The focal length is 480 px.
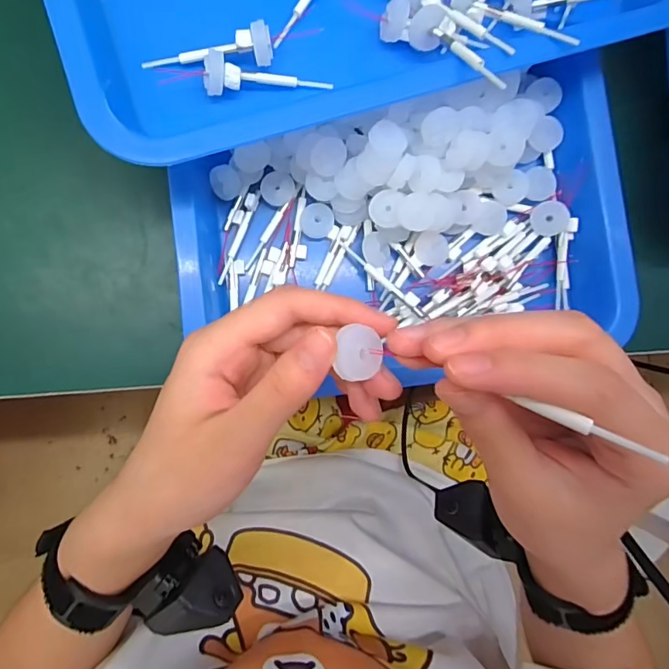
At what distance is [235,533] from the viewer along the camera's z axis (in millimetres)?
425

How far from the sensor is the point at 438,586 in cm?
44.6

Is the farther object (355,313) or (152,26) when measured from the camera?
(152,26)

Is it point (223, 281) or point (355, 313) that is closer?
point (355, 313)

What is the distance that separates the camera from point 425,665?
0.339 meters

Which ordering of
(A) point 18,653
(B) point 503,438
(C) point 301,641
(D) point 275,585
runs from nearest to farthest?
(B) point 503,438, (A) point 18,653, (C) point 301,641, (D) point 275,585

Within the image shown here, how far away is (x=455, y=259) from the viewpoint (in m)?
0.307

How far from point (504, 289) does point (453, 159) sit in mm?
85

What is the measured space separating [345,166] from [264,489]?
12.42 inches

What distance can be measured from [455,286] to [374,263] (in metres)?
0.054

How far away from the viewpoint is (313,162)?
262 millimetres

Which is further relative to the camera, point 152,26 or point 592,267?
point 592,267

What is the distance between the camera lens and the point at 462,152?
0.887 feet

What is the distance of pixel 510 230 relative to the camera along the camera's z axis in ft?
1.009

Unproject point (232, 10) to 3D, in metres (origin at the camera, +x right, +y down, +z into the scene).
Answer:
(-0.059, -0.187, 0.257)

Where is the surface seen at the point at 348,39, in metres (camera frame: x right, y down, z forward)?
(0.007, -0.163, 0.253)

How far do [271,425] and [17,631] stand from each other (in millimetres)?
230

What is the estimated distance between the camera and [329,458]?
0.486 metres

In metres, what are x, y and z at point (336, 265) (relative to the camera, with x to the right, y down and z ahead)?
(0.000, -0.045, 0.299)

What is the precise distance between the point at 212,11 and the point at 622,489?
0.297 meters

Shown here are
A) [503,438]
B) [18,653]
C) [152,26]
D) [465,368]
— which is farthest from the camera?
[18,653]

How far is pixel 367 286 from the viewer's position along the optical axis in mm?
303

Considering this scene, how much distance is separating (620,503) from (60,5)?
30.4 centimetres
